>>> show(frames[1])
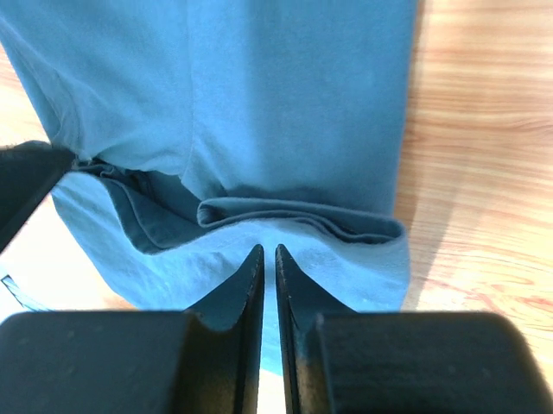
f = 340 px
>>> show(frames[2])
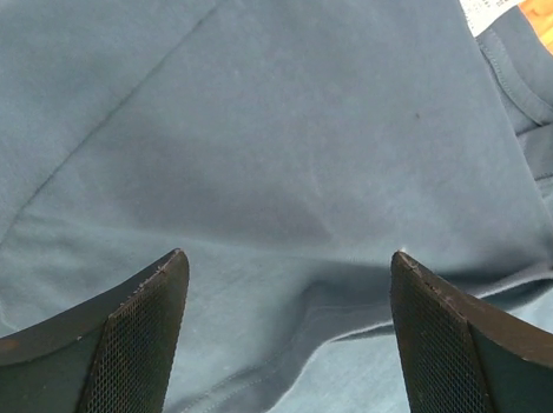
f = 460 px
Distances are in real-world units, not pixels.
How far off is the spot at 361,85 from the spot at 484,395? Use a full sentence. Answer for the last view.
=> A string stretched from the spot at 484,395 to the spot at 361,85 would measure 0.14m.
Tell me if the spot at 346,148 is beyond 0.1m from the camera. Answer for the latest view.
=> yes
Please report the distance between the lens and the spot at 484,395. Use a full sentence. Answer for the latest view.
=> The image puts the spot at 484,395 at a depth of 0.08m.
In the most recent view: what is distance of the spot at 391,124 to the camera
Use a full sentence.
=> The camera sees the spot at 391,124 at a depth of 0.20m.
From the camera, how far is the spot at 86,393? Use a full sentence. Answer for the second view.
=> From where the picture was taken, the spot at 86,393 is about 0.08m away.
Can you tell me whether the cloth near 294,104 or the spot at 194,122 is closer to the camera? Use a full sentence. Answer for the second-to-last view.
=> Of the two, the cloth near 294,104 and the spot at 194,122, the one nearest the camera is the cloth near 294,104.
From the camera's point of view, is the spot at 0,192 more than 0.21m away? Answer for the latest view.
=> no
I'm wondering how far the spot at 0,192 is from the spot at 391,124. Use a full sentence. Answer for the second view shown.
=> The spot at 391,124 and the spot at 0,192 sit about 0.15m from each other.
